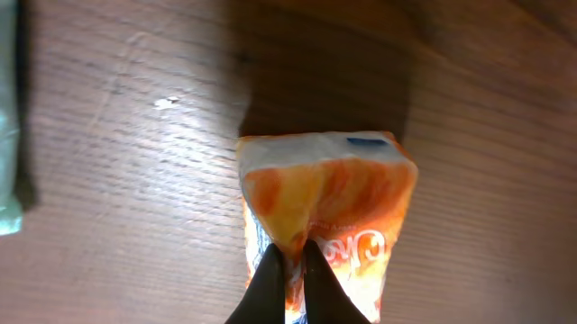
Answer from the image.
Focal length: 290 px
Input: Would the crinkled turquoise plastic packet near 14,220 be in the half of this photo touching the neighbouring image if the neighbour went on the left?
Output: yes
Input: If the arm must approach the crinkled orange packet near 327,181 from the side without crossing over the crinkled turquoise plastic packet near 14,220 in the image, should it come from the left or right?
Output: right
